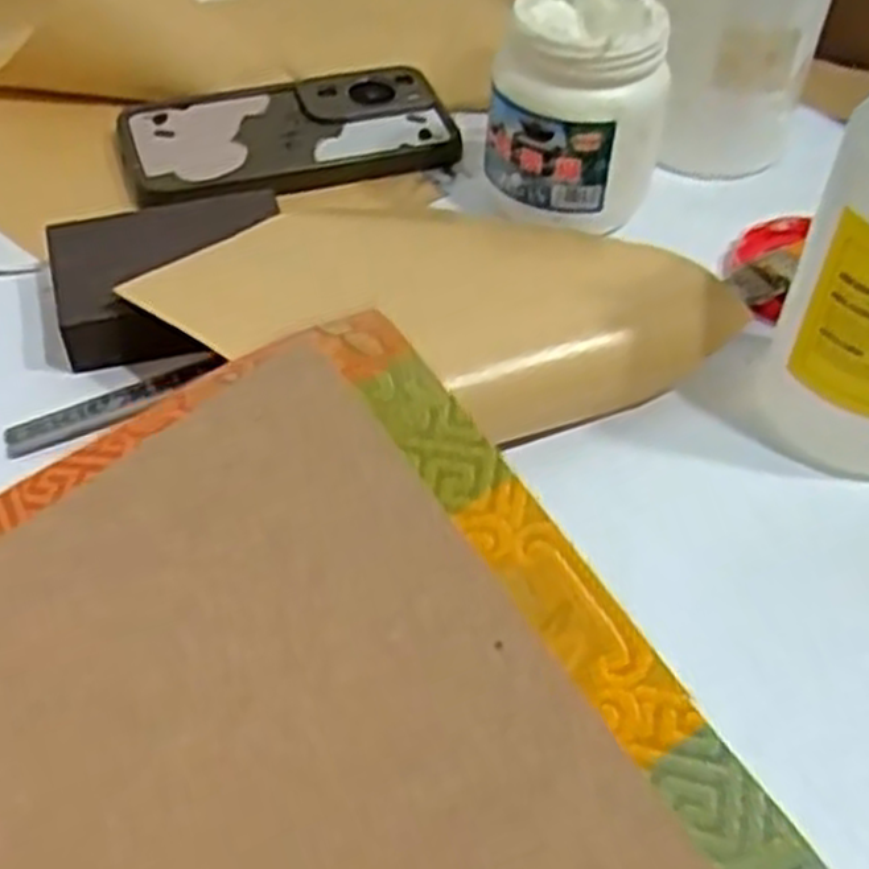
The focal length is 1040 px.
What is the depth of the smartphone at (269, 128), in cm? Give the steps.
Opposite edges: (121, 166), (448, 111)
Actual span across the view ≈ 16.5 cm
Span in the image = √((448 - 121)² + (166 - 111)²) = 332 px
Depth = focal length × actual span / span in the image = 1040 × 16.5 / 332 = 51.7 cm
